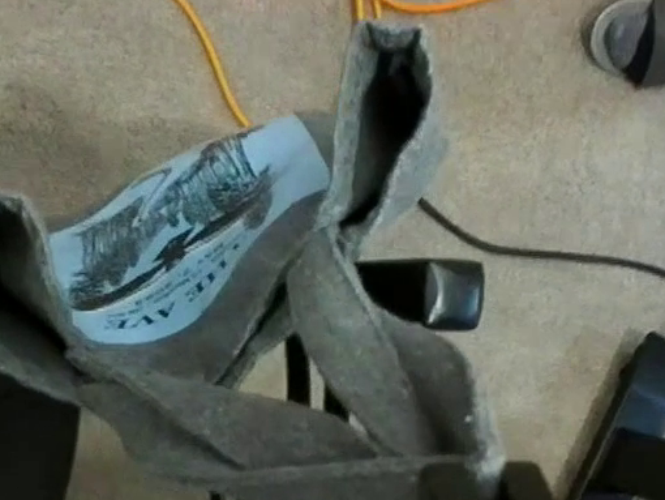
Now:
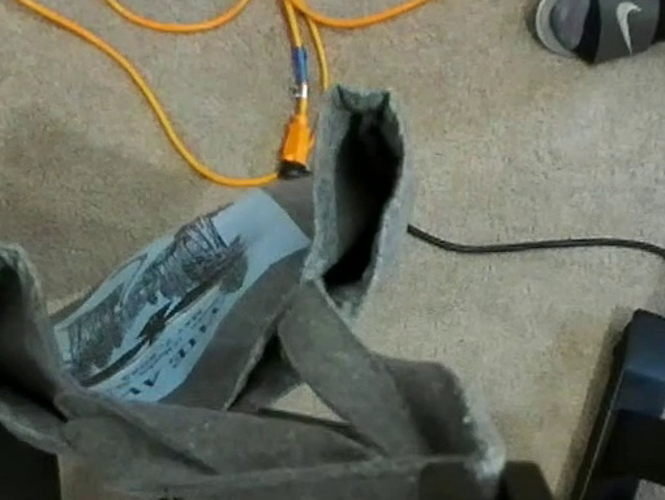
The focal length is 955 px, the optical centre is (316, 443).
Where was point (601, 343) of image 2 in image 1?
[610, 363]
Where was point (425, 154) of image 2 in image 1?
[466, 148]
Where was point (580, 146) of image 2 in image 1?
[616, 166]
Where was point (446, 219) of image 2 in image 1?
[478, 216]
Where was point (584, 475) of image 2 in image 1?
[577, 490]
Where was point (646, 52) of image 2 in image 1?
out of view
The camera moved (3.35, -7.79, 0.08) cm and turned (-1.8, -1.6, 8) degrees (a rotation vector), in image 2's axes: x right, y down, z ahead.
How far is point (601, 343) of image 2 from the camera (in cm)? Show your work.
Same point in image 1: (610, 363)
Lens distortion: small
Without the rotation = (610, 363) rotated by (1.8, 1.6, -8) degrees = (624, 289)
Shift in y = 289 - 343 = -54 px
Pixels from centre = 289 - 443 = -154 px
Depth = (focal length * move down - pixels from centre * move ahead) / shift = (955 * (-7.79) - (-154) * 0.08) / (-54) = (-7439.45 - (-12.32)) / (-54) = -7427.13 / (-54) = 137.5 cm
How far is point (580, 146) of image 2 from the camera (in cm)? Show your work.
Same point in image 1: (616, 166)
Lens distortion: small
Without the rotation = (616, 166) rotated by (1.8, 1.6, -8) degrees = (604, 89)
Shift in y = 89 - 146 = -57 px
Pixels from centre = 89 - 443 = -354 px
Depth = (focal length * move down - pixels from centre * move ahead) / shift = (955 * (-7.79) - (-354) * 0.08) / (-57) = (-7439.45 - (-28.32)) / (-57) = -7411.13 / (-57) = 130.0 cm
